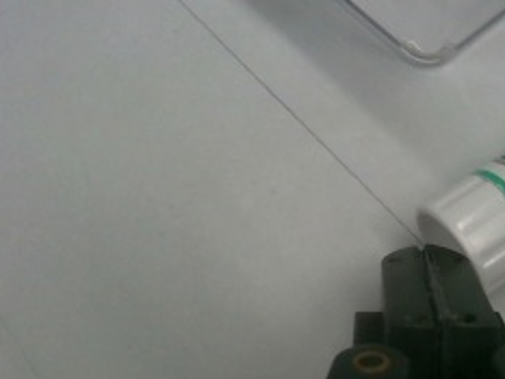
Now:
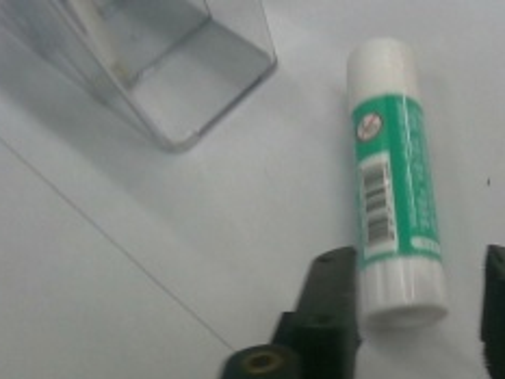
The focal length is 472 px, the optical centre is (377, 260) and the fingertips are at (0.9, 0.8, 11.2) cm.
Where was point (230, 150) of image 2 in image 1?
[498, 73]
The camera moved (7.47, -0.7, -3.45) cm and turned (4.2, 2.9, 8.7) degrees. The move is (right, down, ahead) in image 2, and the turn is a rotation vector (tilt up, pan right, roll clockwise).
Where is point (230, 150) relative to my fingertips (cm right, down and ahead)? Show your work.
In image 1: (498, 73)
Lens distortion: small
Corrected for the turn = (498, 73) rotated by (-4.2, -2.9, -8.7) degrees = (444, 100)
Shift in x = 444 - 230 = 214 px
Pixels from centre = 444 - 377 = 67 px
Depth = (focal length · move right - pixels from centre · move ahead) / shift = (472 · 7.47 - 67 · (-3.45)) / 214 = (3525.84 - (-231.15)) / 214 = 3756.99 / 214 = 17.6 cm
Right of the camera = (x - centre x) · depth / focal length = (230 - 377) · 17.6 / 472 = -5.5 cm
Down from the camera = (y - centre y) · depth / focal length = (150 - 260) · 17.6 / 472 = -4.1 cm
From the fingertips = (right, down, depth) - fingertips = (-5.5, -4.1, 17.6) - (0.9, 0.8, 11.2) = (-6.4, -4.9, 6.4) cm
Would closing now pinch that exact spot? no
